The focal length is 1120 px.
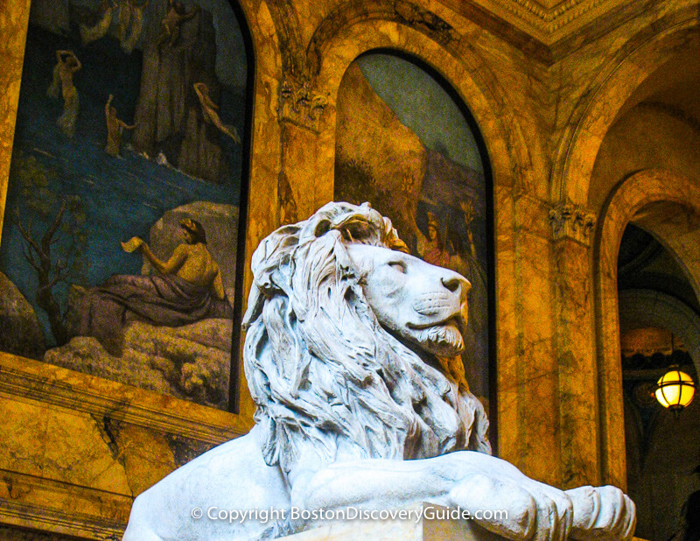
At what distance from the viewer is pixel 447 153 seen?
11.0 metres

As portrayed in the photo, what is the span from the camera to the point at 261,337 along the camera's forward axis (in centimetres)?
314

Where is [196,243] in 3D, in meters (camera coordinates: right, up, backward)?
(-1.17, 0.20, -8.48)

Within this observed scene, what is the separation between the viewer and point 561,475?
33.7ft

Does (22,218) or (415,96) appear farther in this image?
(415,96)

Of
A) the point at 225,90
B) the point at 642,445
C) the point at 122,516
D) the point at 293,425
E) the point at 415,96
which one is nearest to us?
the point at 293,425

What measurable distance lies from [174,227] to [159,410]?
1.49m

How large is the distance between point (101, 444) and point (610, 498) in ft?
16.8

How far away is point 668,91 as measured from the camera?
12625mm

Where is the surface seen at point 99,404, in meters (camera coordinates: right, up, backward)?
(-1.63, -0.88, -7.27)

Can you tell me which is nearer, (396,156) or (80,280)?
(80,280)

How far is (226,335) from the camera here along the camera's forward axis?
27.4 ft

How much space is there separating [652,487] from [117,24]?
38.5 ft

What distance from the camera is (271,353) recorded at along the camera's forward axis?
10.2 feet

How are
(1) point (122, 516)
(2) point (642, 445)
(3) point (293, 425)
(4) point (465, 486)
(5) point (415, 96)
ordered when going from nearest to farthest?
1. (4) point (465, 486)
2. (3) point (293, 425)
3. (1) point (122, 516)
4. (5) point (415, 96)
5. (2) point (642, 445)

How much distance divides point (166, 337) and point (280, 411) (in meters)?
5.08

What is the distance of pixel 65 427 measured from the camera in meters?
7.07

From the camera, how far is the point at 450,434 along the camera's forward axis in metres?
2.93

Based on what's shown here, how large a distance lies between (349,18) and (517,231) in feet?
8.70

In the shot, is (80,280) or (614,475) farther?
(614,475)

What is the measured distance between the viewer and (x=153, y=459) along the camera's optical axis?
24.4 ft

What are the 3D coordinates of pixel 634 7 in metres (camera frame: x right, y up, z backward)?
(2.95, 2.72, -11.54)

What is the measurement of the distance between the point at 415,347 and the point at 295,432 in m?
0.41
